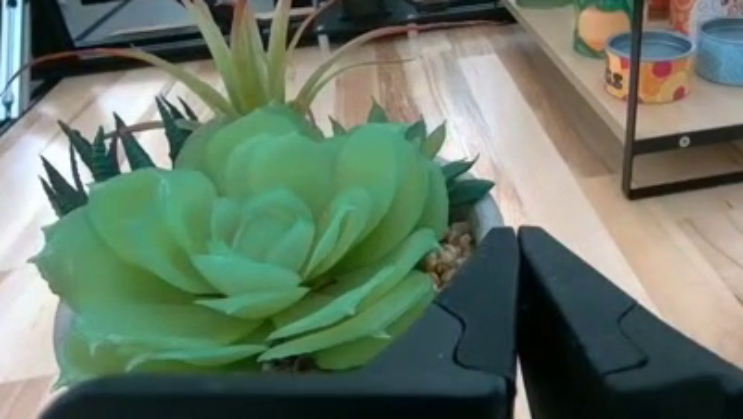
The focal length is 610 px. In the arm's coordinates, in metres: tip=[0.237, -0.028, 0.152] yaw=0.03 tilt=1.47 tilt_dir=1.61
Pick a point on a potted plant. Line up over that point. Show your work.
Potted plant: at (256, 256)
Going straight down, the gripper lands: below the image
Offset right in the image ≈ -0.055 m
Offset up in the image ≈ 0.017 m
Image right, in the arm's axes = (cos(yaw), sin(yaw)) = (cos(0.03), sin(0.03)) = (1.000, 0.030)
Image up, in the arm's axes = (-sin(yaw), cos(yaw)) = (-0.030, 1.000)
Move = offset right · image right + offset up · image up = -0.055 · (1.000, 0.030) + 0.017 · (-0.030, 1.000) = (-0.056, 0.015) m
Target = tip + move = (0.237, -0.028) + (-0.056, 0.015) = (0.181, -0.013) m
Distance to move = √((-0.056)² + 0.015²) = 0.058 m
Lined up before the move (within 0.02 m)? 0.058 ≥ 0.02, so no
